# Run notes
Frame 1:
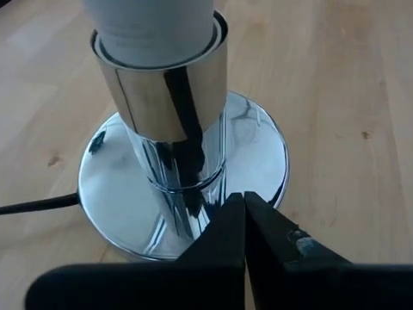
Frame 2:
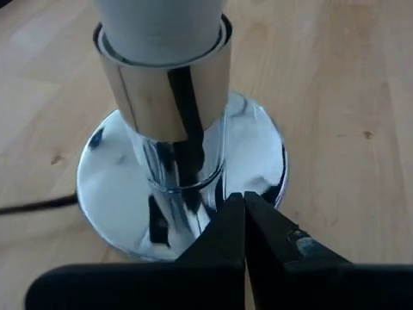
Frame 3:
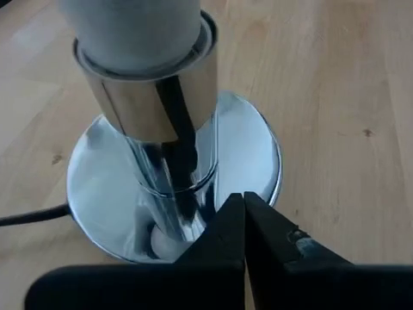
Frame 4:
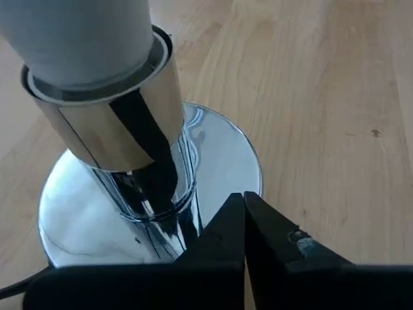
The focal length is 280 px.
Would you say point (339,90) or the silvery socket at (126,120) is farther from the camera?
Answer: Point (339,90) is farther.
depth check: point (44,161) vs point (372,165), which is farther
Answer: Point (44,161), it's more distant.
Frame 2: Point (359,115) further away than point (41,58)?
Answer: no
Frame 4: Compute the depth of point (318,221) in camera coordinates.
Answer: Approximately 14.3 centimetres.
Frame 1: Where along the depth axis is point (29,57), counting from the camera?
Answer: It's 25.5 centimetres away.
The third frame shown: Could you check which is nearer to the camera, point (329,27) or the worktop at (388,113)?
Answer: Looks like the worktop at (388,113).
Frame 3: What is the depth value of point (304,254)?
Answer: It's roughly 6.0 centimetres from the lens.
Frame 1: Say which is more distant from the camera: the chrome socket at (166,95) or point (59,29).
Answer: Point (59,29) is deeper.
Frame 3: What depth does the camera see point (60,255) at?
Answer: Close to 14.4 centimetres.
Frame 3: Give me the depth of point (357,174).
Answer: It's about 15.6 centimetres away.
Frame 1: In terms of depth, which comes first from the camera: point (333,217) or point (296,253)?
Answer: It's point (296,253).
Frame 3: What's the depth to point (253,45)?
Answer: It's 23.1 centimetres away.
